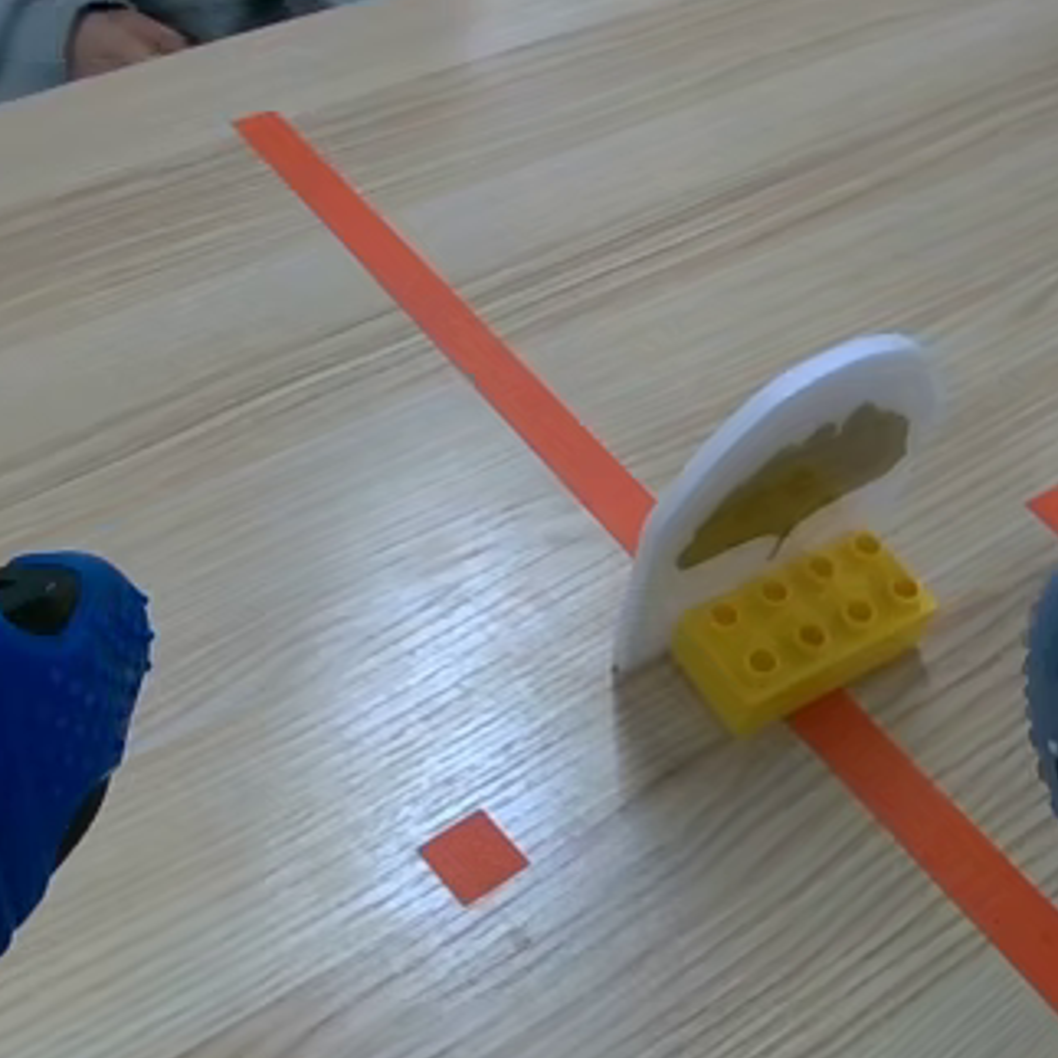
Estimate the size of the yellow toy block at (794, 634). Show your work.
Real span ≈ 6.7 cm
Edge pixels: (696, 684), (912, 576)
Apparent span = √((912 - 696)² + (684 - 576)²) = 241 px
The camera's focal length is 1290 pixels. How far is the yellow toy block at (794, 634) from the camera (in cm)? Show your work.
Distance = focal length × real span / apparent span = 1290 × 6.7 / 241 = 35.9 cm
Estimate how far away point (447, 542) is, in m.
0.38
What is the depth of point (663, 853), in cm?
31.7
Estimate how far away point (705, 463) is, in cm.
29.1
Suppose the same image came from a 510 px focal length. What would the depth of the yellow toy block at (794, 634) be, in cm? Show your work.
Distance = focal length × real span / apparent span = 510 × 6.7 / 241 = 14.2 cm
